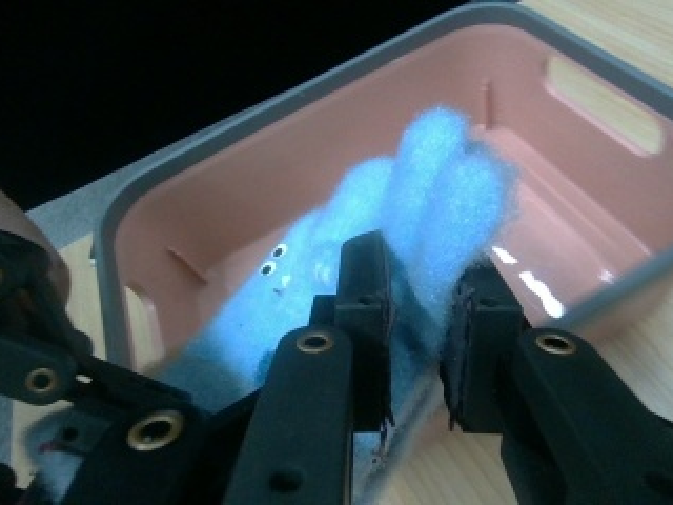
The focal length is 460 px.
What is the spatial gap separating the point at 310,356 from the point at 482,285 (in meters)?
0.034

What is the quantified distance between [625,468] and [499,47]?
274 millimetres

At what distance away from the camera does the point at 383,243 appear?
0.311 ft

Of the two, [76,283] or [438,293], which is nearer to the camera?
[438,293]

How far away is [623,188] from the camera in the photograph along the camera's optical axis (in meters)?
0.235

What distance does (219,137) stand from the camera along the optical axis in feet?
0.859

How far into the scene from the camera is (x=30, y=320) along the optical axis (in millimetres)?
87

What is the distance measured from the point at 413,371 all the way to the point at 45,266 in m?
0.074

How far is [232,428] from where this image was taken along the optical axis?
6.5 cm

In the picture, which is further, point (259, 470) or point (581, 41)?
point (581, 41)

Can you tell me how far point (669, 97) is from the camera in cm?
18.3

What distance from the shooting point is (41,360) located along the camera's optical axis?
85mm

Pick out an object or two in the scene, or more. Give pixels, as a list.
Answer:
- bin [653, 135]

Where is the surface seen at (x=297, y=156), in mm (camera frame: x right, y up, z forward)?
(-24, 60, 286)

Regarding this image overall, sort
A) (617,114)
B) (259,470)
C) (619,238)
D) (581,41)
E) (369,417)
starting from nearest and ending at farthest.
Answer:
1. (259,470)
2. (369,417)
3. (581,41)
4. (619,238)
5. (617,114)

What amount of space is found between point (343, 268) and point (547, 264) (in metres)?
0.202

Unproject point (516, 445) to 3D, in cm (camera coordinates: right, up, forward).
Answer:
(2.7, -2.9, 6.8)

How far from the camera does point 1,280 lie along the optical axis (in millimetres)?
81
